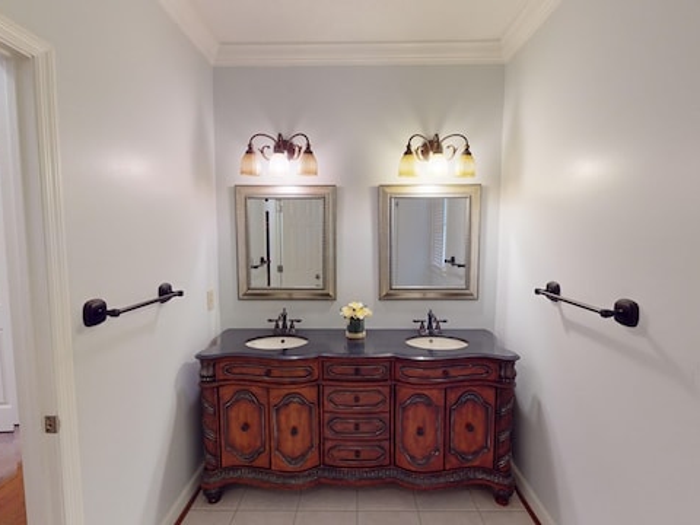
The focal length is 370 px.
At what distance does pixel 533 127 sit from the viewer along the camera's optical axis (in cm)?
200

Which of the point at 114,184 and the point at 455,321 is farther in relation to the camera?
the point at 455,321

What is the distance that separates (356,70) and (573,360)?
6.70ft

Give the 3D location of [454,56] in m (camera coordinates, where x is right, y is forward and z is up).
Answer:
(0.65, 2.32, 1.29)

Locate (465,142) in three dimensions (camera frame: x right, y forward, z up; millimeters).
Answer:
(744, 2378, 771)

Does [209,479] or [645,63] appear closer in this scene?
[645,63]

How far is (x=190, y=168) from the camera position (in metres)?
2.11

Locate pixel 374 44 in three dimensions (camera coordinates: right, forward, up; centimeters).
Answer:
(15, 228, 134)

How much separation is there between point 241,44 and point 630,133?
84.1 inches

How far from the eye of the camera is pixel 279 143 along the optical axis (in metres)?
2.34

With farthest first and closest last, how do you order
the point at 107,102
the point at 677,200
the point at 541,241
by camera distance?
1. the point at 541,241
2. the point at 107,102
3. the point at 677,200

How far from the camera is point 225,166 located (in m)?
2.45

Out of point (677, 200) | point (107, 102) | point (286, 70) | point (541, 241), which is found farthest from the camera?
point (286, 70)

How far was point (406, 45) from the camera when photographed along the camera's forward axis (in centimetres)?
228

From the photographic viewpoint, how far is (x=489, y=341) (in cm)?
226

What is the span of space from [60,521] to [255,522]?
1.05m

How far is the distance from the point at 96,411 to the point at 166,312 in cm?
60

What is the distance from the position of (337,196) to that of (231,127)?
82cm

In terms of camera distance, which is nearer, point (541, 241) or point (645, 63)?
point (645, 63)

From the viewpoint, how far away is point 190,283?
2.13 metres

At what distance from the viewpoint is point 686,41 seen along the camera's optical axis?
3.50ft

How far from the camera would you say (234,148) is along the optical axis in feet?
8.00

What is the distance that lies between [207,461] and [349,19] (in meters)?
2.56
